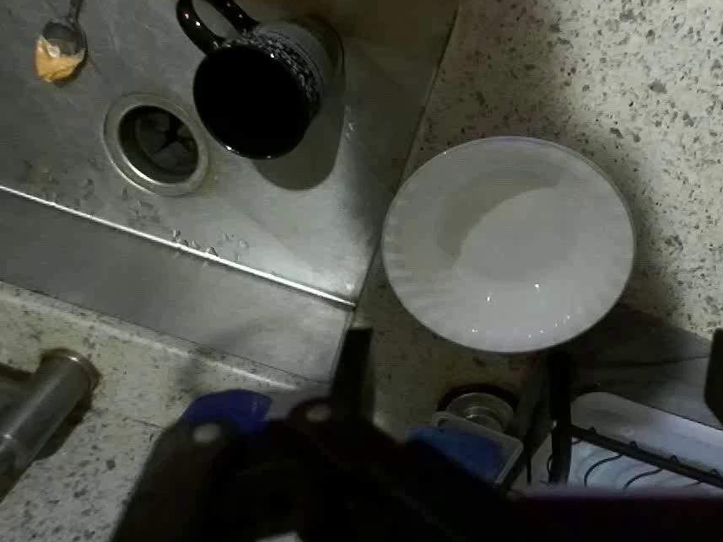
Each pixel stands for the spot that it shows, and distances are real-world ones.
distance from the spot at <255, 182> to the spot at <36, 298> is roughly 23.2 centimetres
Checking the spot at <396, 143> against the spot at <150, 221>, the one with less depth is the spot at <396, 143>.
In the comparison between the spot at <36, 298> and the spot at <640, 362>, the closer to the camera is the spot at <640, 362>.
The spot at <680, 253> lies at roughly 46.0 centimetres from the camera.
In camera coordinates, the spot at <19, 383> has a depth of 64.5 centimetres.
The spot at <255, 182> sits 64.9 centimetres from the camera.
